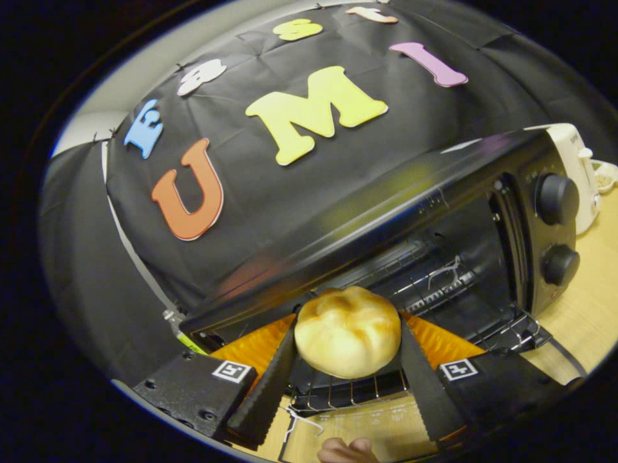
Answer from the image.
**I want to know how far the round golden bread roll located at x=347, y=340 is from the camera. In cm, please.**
9.5 centimeters

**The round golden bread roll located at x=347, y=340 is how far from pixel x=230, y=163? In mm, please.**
519 millimeters

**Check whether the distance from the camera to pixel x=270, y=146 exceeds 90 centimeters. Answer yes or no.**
no

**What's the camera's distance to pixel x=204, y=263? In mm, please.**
513 millimeters

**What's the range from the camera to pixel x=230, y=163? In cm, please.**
48.0 centimeters

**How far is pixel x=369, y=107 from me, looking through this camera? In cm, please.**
40.3 centimeters

